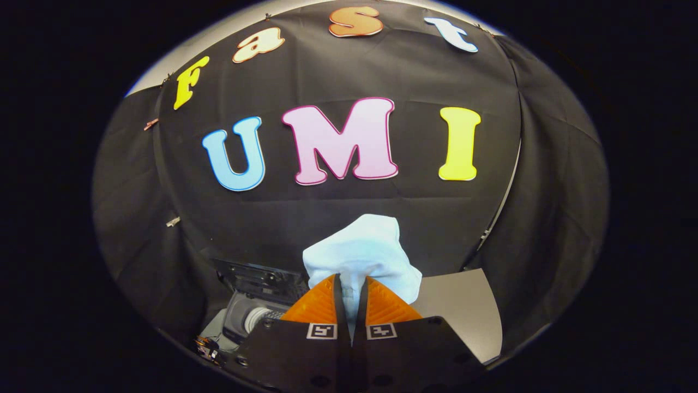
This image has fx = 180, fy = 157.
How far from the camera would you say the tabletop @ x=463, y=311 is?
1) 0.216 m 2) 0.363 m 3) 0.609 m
1)
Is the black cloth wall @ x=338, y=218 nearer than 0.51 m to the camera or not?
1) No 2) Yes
1)
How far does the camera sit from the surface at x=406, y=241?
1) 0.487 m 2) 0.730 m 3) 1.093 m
2)
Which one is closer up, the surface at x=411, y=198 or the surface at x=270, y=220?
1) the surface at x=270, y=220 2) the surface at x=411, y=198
2)
